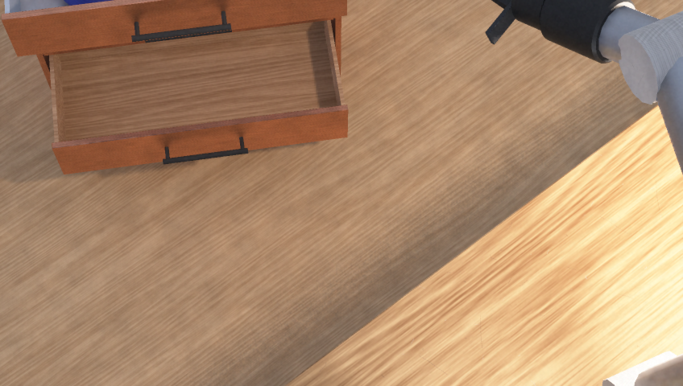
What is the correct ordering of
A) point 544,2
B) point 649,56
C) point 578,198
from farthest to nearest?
1. point 578,198
2. point 544,2
3. point 649,56

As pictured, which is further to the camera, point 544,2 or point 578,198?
point 578,198

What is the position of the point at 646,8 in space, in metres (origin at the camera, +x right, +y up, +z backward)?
(0.691, 0.419, -2.889)

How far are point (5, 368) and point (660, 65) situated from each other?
1695 mm

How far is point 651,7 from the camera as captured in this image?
2.890m

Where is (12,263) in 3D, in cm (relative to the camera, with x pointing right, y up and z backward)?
(-67.7, -14.5, -262.3)

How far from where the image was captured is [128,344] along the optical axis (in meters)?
2.552

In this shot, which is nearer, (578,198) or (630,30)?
(630,30)

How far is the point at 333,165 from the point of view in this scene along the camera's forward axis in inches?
107.10

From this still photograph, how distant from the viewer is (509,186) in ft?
8.866

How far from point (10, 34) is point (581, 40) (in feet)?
3.782

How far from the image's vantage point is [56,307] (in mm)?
2584

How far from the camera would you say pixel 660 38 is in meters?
1.233

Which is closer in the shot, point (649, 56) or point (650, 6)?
point (649, 56)

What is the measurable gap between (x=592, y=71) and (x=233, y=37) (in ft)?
2.623

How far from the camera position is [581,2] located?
130.5 cm

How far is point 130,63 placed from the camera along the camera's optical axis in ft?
8.694

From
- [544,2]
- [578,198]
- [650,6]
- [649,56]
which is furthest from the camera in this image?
[650,6]

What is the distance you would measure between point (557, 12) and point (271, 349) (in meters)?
1.377

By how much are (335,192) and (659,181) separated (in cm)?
105.4

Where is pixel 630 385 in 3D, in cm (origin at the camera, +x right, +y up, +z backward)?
(31.7, -21.2, -140.0)

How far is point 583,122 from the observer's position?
2.766m

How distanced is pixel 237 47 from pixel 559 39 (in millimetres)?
1414
